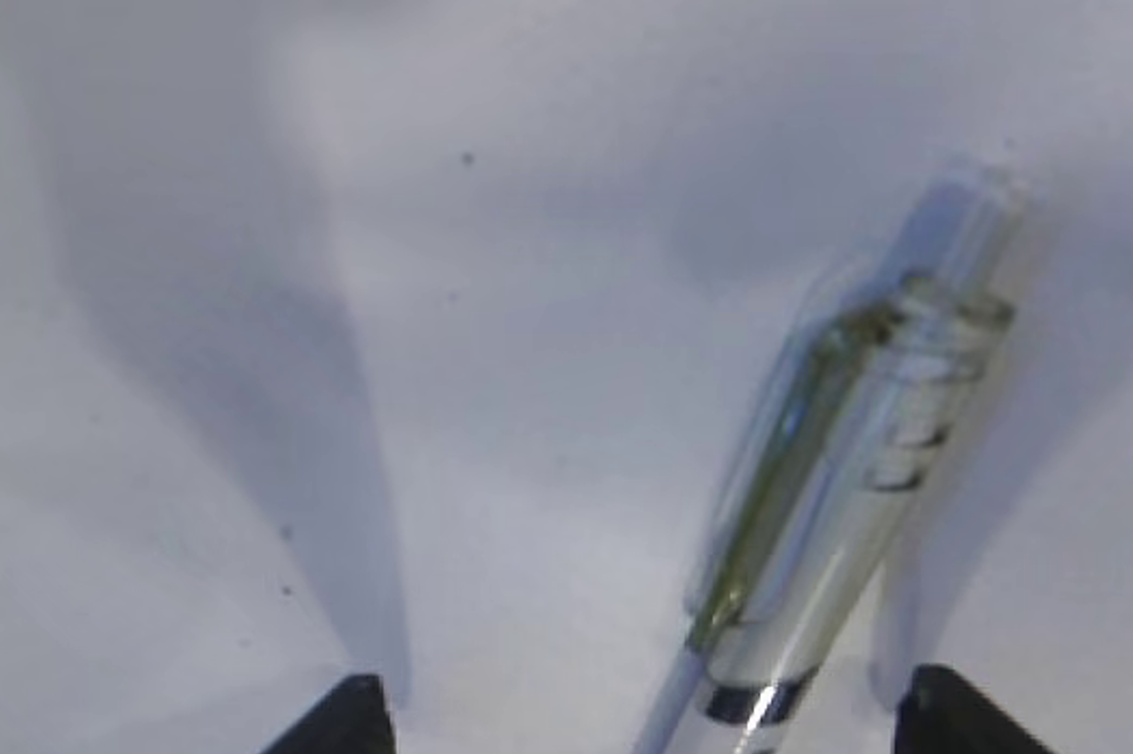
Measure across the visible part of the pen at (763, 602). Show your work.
Actual size ≈ 1.6 cm
Endpoints: (700, 568), (833, 641)
Size in pixels = √((833 − 700)² + (641 − 568)²) = 152 px
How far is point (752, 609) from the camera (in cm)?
11.2
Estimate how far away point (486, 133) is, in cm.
9.8
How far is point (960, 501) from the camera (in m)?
0.12
